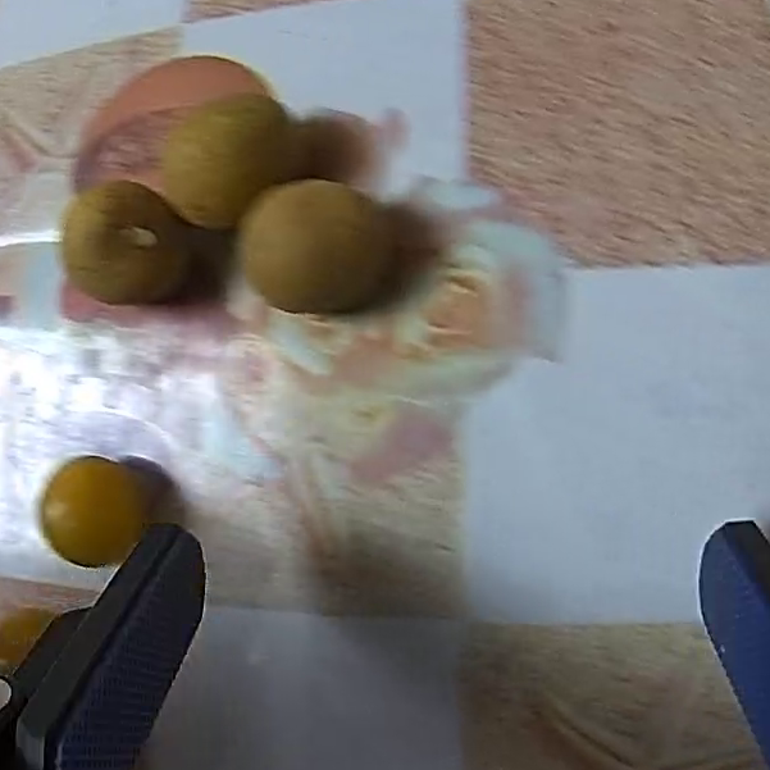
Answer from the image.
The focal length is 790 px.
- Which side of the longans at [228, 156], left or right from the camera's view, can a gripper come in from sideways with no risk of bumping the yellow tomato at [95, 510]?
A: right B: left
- A
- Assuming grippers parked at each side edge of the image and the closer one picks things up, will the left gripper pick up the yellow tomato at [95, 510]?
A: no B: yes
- B
